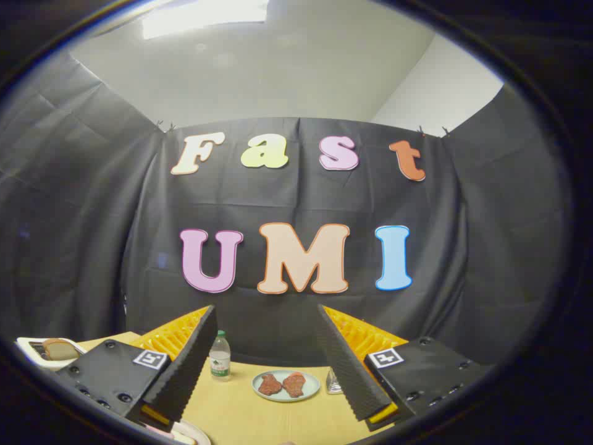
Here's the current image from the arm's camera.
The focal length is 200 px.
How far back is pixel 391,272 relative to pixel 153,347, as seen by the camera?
65.5 cm farther.
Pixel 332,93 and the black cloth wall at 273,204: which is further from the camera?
Pixel 332,93 is deeper.
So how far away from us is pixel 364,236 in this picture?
It's roughly 77.3 cm from the lens.
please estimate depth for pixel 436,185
Roughly 79.8 cm.
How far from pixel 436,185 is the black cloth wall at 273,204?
Best guess: 78.7 cm.
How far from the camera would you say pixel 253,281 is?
Maybe 73.2 cm.
